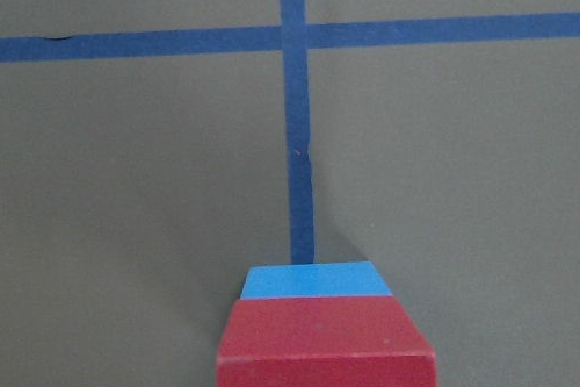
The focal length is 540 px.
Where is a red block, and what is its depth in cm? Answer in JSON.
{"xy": [320, 357], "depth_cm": 12.7}
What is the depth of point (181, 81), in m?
0.22
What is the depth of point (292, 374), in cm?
12.7
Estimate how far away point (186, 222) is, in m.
0.22
